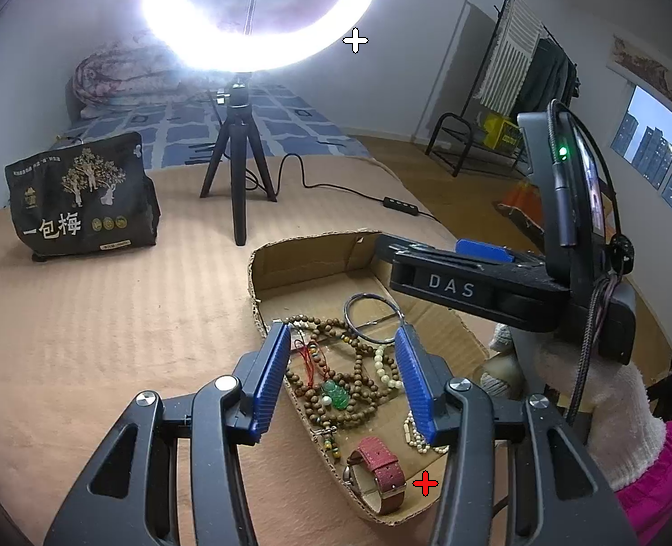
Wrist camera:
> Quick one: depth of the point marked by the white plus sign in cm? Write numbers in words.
One hundred twenty-four centimetres.
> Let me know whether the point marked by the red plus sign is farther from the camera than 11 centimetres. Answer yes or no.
Yes.
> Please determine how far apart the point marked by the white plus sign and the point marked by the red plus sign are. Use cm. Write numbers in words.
One hundred eighty-nine centimetres.
